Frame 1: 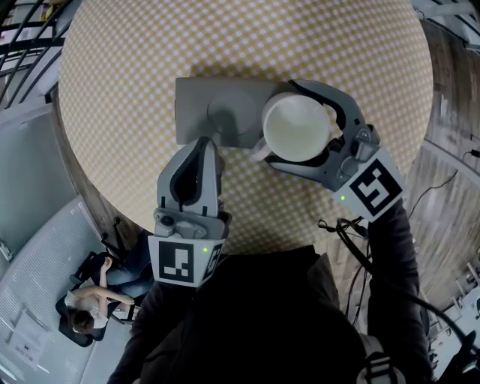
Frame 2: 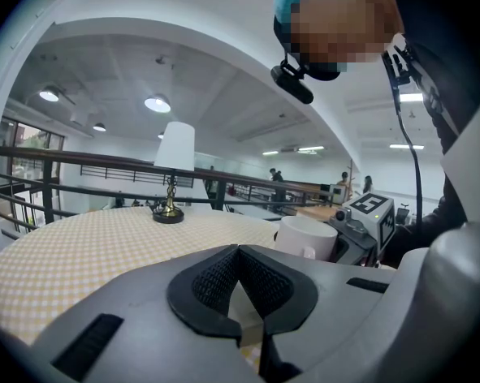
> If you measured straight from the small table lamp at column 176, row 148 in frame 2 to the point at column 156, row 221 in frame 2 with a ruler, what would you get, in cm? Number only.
27.1
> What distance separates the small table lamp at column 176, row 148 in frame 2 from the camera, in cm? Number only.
37.5
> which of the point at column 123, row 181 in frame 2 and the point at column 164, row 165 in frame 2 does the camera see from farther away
point at column 123, row 181 in frame 2
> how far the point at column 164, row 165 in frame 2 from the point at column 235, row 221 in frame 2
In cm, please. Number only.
39.1
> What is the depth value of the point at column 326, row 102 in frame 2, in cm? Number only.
167.9
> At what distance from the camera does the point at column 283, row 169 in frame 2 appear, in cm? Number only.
554.9
